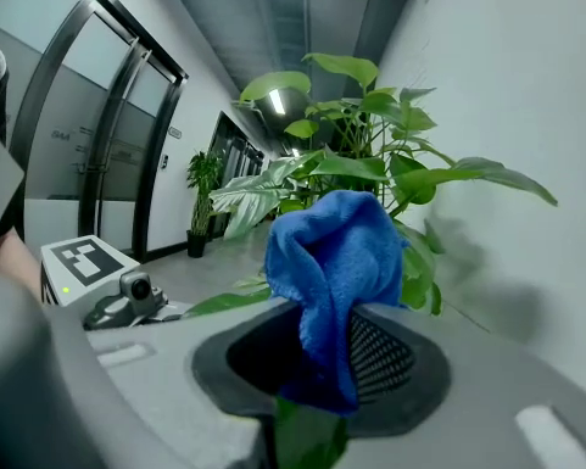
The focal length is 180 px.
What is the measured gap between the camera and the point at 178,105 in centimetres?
209.8

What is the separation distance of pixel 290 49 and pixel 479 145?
291.5 centimetres

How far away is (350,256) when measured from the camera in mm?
100

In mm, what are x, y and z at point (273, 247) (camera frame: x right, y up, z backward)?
(-11, -8, -108)

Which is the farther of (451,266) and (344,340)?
(451,266)

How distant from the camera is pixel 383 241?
0.340 feet

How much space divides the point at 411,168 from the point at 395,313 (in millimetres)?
326

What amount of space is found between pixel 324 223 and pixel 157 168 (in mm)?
2958

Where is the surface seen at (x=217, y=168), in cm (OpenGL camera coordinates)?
(-120.4, 99.1, -272.4)

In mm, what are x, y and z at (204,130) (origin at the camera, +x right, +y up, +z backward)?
(-1608, 1730, -2820)

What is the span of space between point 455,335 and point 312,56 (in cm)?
36.7

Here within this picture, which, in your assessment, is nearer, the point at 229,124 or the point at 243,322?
the point at 243,322

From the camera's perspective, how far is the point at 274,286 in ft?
0.36

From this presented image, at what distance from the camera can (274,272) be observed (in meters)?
0.11

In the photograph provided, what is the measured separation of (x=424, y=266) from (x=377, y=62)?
287.2cm

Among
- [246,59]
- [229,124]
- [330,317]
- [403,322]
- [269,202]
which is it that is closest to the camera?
[403,322]

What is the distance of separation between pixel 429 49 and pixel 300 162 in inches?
42.90

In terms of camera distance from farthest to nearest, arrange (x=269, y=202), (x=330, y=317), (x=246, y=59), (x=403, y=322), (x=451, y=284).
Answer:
(x=246, y=59) > (x=451, y=284) > (x=269, y=202) > (x=330, y=317) > (x=403, y=322)

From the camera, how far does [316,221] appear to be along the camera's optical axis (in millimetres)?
102

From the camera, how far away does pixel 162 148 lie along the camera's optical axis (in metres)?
2.16

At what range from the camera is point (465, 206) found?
0.36m

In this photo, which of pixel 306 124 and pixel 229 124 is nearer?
pixel 306 124

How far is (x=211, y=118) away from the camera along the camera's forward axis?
9.378ft
